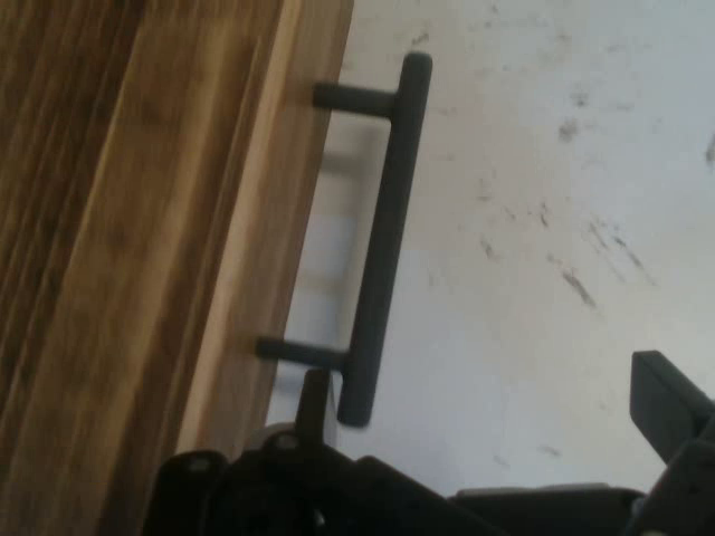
distance the handle seen at (380,240) to point (439,274): 0.078 metres
proximity winner point (96,36) vs point (439,274): point (96,36)
larger camera distance the handle seen at (380,240) or point (57,266): the handle seen at (380,240)
distance from camera to point (628,299): 0.361 metres
camera range to point (626,293): 0.362 metres
point (167,437) depth value: 0.226 metres
